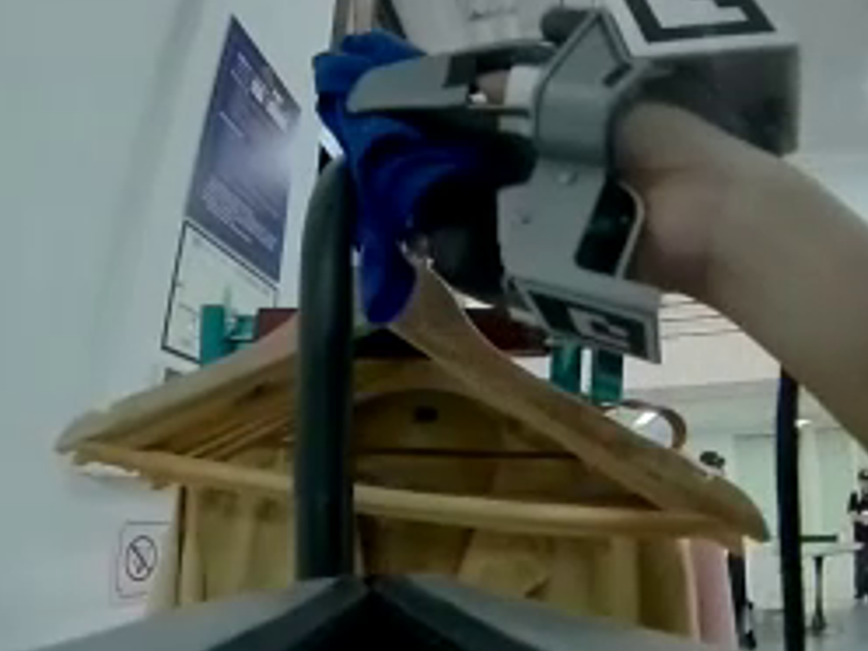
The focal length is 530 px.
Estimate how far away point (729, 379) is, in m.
4.755
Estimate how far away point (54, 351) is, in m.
0.583
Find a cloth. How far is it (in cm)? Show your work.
Pixel: (397, 166)
Edges: (356, 181), (489, 150)
Span in the image = sqrt((489 - 356)^2 + (181 - 150)^2) = 137 px
Physical span: about 6.0 cm
Distance = focal length * physical span / span in the image = 530 * 6.0 / 137 = 23.2 cm
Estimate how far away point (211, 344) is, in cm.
36.9
